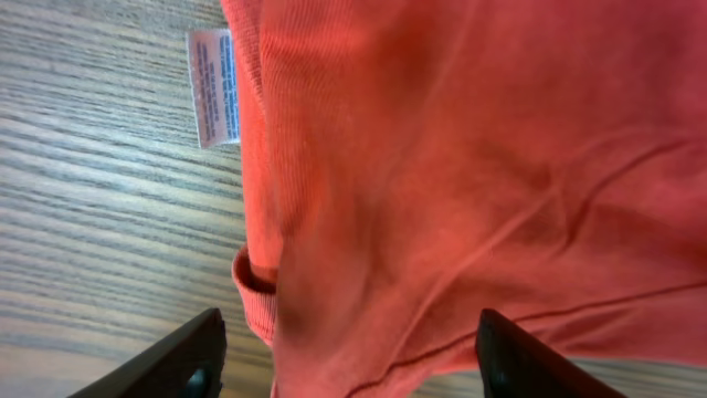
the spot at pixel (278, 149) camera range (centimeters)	10.6
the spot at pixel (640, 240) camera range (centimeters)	13.4
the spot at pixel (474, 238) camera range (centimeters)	13.2
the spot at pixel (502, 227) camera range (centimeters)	13.0
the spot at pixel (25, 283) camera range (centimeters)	14.5
